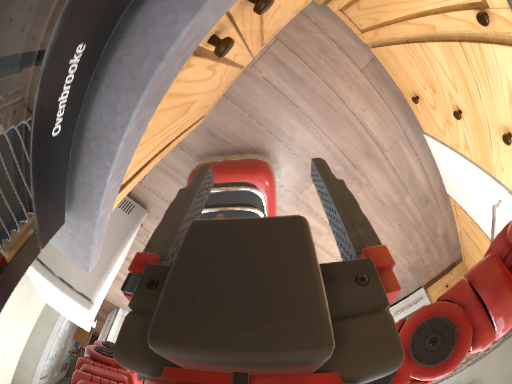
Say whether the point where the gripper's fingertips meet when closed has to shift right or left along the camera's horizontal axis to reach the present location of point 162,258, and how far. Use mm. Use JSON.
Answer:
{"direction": "left", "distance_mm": 46}

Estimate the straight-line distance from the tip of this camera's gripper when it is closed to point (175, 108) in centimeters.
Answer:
24.1

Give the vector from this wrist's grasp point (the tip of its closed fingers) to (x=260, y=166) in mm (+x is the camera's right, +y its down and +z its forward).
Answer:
(16, -100, 783)

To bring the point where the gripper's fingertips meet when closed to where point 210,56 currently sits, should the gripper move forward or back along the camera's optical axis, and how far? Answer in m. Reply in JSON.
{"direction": "forward", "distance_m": 0.117}

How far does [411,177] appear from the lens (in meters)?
1.122

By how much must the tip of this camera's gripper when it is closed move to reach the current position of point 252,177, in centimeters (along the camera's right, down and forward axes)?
(-2.0, -4.6, 74.7)

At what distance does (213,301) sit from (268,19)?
52.5cm

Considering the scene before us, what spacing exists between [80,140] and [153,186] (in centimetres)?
121.2

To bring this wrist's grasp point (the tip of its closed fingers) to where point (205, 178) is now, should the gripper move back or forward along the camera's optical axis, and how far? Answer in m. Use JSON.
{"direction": "back", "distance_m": 0.019}

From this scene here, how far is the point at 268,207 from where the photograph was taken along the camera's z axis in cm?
98.9

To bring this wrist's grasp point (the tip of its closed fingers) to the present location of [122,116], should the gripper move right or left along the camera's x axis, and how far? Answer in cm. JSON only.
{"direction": "left", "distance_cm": 10.0}

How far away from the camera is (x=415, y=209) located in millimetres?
1261

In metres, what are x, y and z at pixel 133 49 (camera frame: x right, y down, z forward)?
(-0.080, -0.093, 0.096)

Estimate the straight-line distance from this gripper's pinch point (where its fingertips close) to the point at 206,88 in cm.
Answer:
36.1

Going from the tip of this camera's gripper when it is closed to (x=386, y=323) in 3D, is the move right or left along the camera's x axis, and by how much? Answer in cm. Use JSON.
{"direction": "right", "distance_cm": 3.0}

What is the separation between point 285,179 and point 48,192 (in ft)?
3.674

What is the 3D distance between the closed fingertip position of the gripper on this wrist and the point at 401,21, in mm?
664

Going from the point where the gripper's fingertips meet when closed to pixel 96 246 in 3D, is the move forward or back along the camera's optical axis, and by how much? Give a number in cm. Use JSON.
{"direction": "forward", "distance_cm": 4.8}

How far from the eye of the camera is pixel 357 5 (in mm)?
441

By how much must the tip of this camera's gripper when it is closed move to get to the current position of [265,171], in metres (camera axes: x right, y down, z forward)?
(0.039, -0.076, 0.773)
